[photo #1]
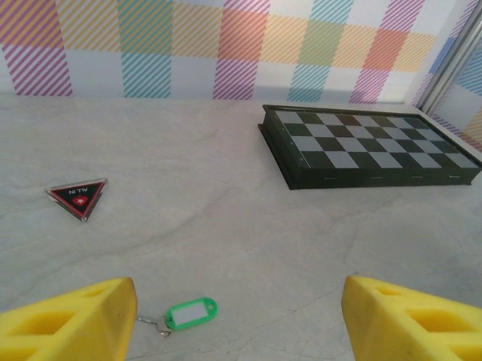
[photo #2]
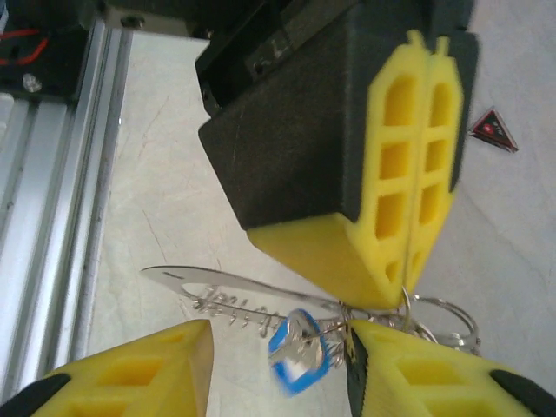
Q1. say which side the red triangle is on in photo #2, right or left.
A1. right

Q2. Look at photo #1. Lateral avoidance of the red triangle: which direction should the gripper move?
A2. right

